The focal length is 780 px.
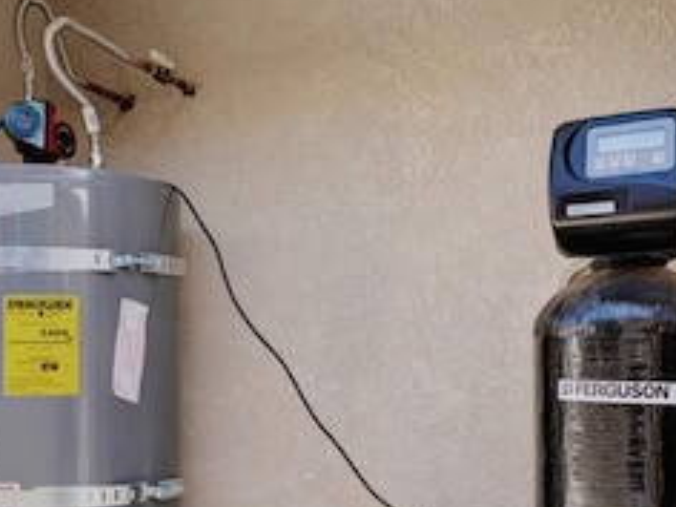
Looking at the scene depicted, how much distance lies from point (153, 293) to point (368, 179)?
1.78 ft

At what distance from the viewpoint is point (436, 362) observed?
165cm

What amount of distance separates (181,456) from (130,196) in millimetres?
693

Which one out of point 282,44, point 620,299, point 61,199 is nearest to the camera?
point 620,299

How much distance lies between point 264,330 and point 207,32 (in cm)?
76

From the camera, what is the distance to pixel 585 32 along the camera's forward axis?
1.60m

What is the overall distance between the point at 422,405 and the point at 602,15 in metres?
0.83

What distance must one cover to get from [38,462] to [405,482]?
763 mm

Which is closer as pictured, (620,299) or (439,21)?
(620,299)

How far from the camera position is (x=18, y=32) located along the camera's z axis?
6.91 ft

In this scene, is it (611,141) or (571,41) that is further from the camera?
(571,41)

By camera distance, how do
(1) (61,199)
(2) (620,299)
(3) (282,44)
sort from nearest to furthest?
1. (2) (620,299)
2. (1) (61,199)
3. (3) (282,44)

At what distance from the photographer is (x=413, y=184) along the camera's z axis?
5.68ft

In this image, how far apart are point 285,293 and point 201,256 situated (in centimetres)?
26

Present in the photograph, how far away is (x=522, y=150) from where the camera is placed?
64.1 inches

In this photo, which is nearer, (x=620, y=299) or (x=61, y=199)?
(x=620, y=299)

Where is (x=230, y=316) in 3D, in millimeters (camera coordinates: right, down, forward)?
(-273, 165, 1922)

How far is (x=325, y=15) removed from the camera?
189cm

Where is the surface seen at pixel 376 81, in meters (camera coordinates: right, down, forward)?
(0.08, -0.36, 1.81)

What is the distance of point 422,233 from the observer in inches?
67.2

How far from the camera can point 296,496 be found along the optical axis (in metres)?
1.77

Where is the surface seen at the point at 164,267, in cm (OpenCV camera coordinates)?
(-37, 4, 164)

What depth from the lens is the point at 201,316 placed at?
196 centimetres
